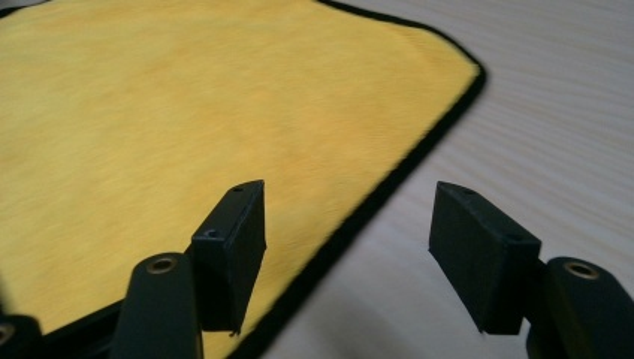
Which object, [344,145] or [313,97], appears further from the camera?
[313,97]

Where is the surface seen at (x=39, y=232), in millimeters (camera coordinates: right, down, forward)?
(-137, 26, 160)

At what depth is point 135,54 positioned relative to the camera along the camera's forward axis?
9.95 inches

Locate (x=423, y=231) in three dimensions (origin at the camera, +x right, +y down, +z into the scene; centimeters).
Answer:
(5.0, 2.4, 15.3)

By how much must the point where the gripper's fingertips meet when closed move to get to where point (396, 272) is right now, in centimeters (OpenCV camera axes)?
(2.6, 3.4, 2.9)

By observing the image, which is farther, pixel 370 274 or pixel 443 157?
pixel 443 157

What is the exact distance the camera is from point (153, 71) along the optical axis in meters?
0.238

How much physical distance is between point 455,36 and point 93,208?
26.8cm

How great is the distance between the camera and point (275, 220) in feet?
0.522

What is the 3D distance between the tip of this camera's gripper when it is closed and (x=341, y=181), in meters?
0.060

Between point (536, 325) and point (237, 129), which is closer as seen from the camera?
point (536, 325)

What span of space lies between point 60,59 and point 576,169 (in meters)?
0.361

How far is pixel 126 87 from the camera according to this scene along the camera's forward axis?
0.228m

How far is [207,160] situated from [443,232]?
136mm

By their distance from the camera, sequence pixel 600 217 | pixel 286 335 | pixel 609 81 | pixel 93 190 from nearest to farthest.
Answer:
pixel 286 335, pixel 600 217, pixel 93 190, pixel 609 81

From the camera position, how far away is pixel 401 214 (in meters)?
0.158

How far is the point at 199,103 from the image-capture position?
0.701 feet

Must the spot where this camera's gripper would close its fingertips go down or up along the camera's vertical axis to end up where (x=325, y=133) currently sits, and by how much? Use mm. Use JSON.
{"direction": "up", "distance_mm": 33}

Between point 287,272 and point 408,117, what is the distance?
119 millimetres

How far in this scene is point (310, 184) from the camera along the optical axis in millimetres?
171

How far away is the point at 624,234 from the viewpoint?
0.147 m

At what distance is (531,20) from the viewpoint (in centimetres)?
25.9

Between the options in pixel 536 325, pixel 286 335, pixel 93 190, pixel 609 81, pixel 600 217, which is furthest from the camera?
pixel 609 81

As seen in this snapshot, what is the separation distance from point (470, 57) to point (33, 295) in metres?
0.287

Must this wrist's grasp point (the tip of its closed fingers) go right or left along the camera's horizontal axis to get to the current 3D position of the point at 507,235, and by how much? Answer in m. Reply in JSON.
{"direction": "right", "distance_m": 0.033}

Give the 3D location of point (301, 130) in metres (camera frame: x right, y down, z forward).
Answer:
(-0.009, -0.029, 0.195)

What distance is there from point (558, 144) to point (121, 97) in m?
0.274
